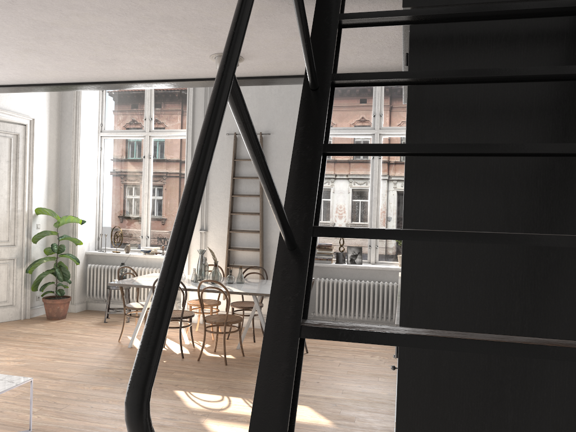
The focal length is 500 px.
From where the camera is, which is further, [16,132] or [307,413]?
[16,132]

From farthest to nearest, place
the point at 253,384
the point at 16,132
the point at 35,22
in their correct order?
the point at 16,132
the point at 253,384
the point at 35,22

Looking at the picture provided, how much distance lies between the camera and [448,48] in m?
1.59

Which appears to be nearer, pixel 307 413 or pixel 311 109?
pixel 311 109

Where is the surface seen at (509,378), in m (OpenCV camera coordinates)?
(0.69, 0.49, 1.56)

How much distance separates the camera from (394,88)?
23.6ft

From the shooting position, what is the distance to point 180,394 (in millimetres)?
4467

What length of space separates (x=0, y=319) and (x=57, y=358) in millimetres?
2170

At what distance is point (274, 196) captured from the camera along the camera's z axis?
38.4 inches

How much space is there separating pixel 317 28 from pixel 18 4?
134 cm

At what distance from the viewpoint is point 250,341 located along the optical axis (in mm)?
6410

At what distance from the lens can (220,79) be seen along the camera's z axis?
70 centimetres

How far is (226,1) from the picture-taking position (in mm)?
1942

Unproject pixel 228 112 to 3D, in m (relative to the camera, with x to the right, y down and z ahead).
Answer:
(-0.86, -1.57, 7.24)

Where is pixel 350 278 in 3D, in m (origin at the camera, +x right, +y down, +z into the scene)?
(0.89, 0.83, 7.12)

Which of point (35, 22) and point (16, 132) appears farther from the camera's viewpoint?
point (16, 132)

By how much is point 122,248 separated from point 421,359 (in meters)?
7.29

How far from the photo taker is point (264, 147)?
7.12 metres

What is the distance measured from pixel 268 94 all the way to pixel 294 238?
624 cm

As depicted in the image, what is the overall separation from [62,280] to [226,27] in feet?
19.8

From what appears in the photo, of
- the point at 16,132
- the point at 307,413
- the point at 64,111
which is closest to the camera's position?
the point at 307,413

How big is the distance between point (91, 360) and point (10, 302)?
2530 millimetres

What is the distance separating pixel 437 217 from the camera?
1.60 meters
